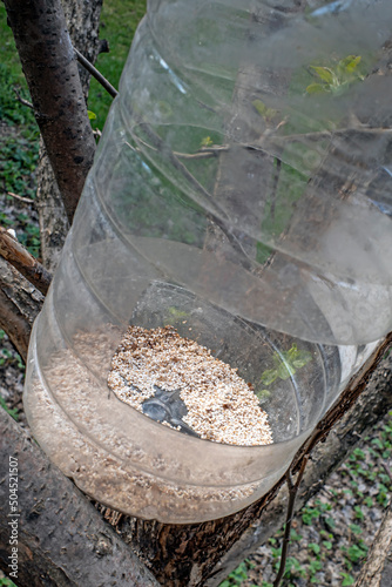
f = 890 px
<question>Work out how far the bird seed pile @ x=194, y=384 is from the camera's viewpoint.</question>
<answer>Its depth is about 0.544 m.</answer>
